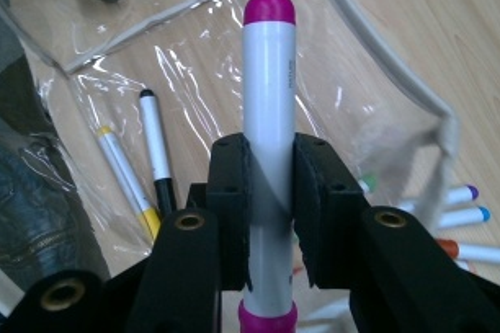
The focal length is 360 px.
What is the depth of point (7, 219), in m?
0.330
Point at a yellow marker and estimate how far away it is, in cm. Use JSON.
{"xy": [120, 164], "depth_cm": 32.4}
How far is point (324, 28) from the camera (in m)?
0.375
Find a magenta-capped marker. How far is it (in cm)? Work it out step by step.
Location: (268, 7)
Endpoints: (245, 7), (293, 7)
Size in the image = 293 - 245 = 48 px
Real size ~ 1.4 cm
Distance from the camera = focal length * real size / size in the image = 360 * 1.4 / 48 = 10.5 cm
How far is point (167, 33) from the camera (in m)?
0.367
